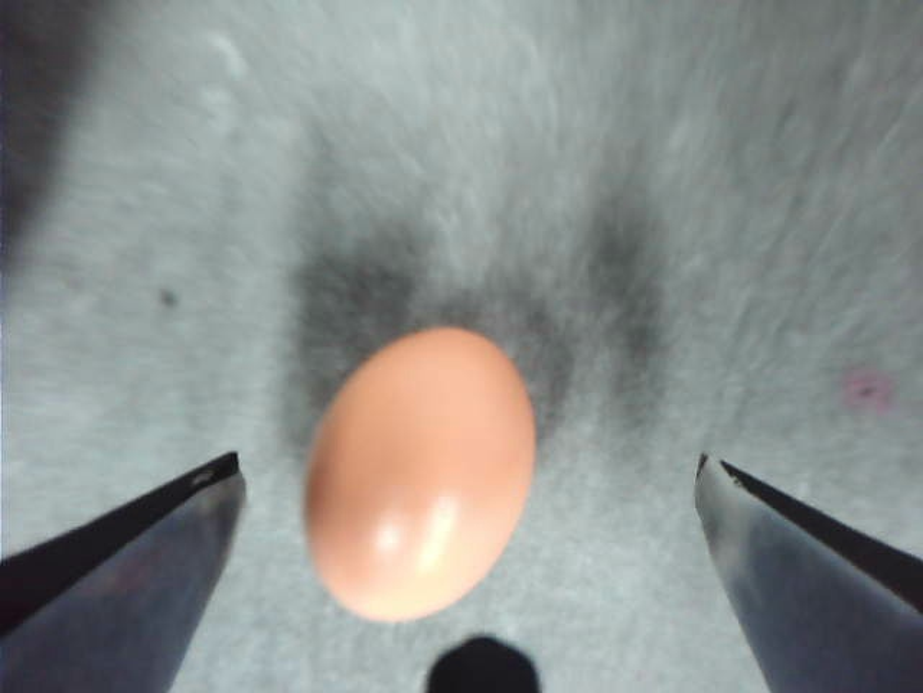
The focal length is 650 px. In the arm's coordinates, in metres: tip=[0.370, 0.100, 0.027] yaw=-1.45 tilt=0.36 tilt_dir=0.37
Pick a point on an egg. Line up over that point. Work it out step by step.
Egg: pixel (421, 471)
Going straight down, the gripper lands at: (472, 470)
Error right in the image ≈ -0.008 m
Error up in the image ≈ 0.003 m
Image right, in the arm's axes = (cos(yaw), sin(yaw)) = (cos(-1.45), sin(-1.45)) = (0.121, -0.993)
Image up, in the arm's axes = (-sin(yaw), cos(yaw)) = (0.993, 0.121)
Move = error right × image right + error up × image up = -0.008 × (0.121, -0.993) + 0.003 × (0.993, 0.121) = (0.002, 0.008) m
Goal = tip + move = (0.370, 0.100) + (0.002, 0.008) = (0.372, 0.108) m
Distance to move = √(0.002² + 0.008²) = 0.008 m
Lined up before the move (within 0.02 m)? 0.008 < 0.02, so yes
